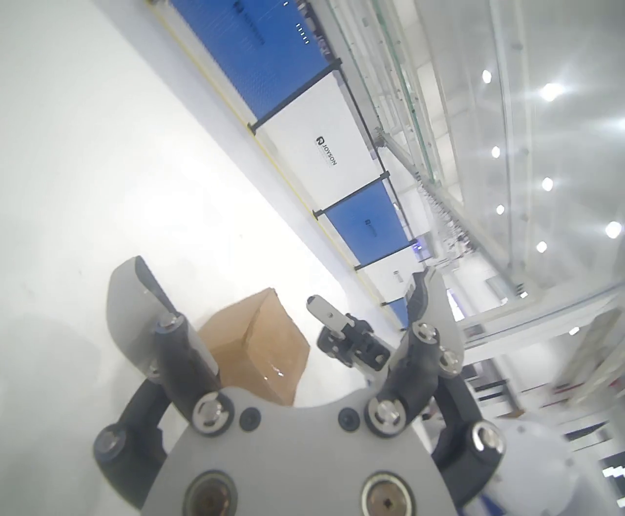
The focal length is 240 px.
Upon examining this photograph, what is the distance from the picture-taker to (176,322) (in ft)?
0.268

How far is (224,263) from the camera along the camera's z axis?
323 millimetres

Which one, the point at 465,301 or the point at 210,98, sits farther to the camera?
the point at 465,301

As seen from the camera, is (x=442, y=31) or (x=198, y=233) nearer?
(x=198, y=233)

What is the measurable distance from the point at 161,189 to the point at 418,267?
4.580m

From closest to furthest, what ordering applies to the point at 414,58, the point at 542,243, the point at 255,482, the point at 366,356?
the point at 255,482, the point at 366,356, the point at 414,58, the point at 542,243

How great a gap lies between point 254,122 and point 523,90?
3.999 m

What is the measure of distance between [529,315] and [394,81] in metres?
5.553

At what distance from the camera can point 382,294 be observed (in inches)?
188.97

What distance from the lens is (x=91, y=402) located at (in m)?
0.141

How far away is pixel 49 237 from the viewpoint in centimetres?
15.8

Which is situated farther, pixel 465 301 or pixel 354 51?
pixel 465 301

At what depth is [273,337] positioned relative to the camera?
0.618ft

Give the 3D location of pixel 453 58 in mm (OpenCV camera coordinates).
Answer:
(2560, -3395, 3713)

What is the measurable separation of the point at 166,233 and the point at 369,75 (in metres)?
5.692

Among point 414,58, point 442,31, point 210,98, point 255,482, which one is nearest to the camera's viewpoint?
point 255,482

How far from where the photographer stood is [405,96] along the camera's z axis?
4.530 metres

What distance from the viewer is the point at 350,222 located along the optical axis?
361.4cm

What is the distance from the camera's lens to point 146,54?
1.564m

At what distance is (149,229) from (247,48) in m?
2.815

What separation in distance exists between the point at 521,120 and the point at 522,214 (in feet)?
6.445

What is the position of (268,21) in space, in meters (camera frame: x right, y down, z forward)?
(-0.324, -2.183, 2.032)

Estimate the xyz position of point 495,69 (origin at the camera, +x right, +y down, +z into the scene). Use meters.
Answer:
(2.896, -2.836, 3.201)
